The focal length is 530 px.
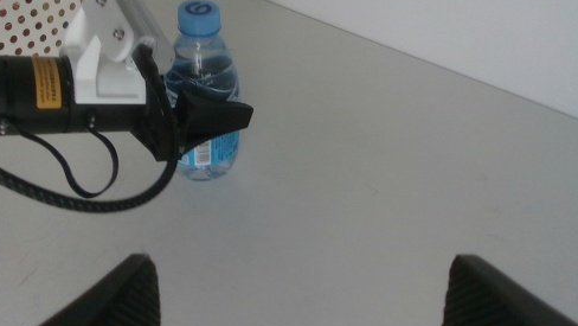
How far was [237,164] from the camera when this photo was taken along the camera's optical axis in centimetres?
54.6

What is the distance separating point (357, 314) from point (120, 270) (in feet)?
1.171

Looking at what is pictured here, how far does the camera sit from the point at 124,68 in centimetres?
36.5

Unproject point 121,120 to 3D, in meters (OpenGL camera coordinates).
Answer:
(-0.122, 0.031, -0.387)

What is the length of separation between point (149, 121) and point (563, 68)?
424mm

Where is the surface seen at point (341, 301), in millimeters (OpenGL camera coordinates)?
(43, -113, -442)

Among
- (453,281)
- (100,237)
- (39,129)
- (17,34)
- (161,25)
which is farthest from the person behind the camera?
(161,25)

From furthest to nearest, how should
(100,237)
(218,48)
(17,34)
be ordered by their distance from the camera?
(17,34), (100,237), (218,48)

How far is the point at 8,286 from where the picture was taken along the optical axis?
0.449 meters

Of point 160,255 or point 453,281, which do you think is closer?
point 453,281

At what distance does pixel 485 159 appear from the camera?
0.550 m

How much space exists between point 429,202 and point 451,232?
0.038 m

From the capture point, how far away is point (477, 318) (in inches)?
4.07

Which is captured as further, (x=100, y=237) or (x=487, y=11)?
(x=487, y=11)

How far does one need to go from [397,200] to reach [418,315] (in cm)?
11.7

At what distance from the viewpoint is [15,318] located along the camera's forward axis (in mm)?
429

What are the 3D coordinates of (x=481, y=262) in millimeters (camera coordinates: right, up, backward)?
(40, -20, -113)

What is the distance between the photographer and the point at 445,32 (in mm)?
610

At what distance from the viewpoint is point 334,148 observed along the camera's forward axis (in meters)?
0.560

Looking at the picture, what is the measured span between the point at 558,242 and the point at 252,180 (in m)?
0.282

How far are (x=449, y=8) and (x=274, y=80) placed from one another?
0.211m

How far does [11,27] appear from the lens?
546 millimetres

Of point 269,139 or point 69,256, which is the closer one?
point 69,256
